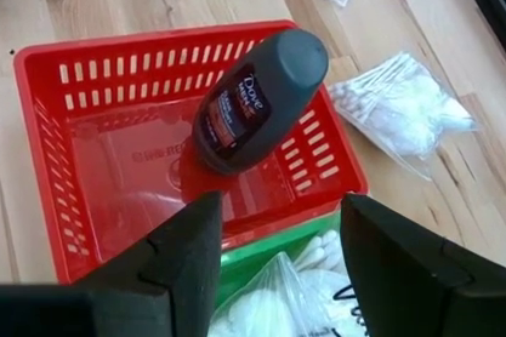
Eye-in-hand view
How much do I need to move up or down, in my own frame, to center the gripper on the dark bottle at (259,98)?
=> Up 12mm.
left or right of the gripper, the green tray at (242,262)?
=> Left.
How far in the gripper's pointing direction does the dark bottle at (259,98) lie beyond the fingertips?
=> 69mm.
Quick sanity check: is the red basket at (113,91) closer than 100mm to the end effector tips?
=> No.
what sideways move puts the gripper in line with the dark bottle at (259,98)?
=> Left 4mm.
In the approach direction, what's the distance between the fingertips and the green tray at (242,262)?
=> 50mm.
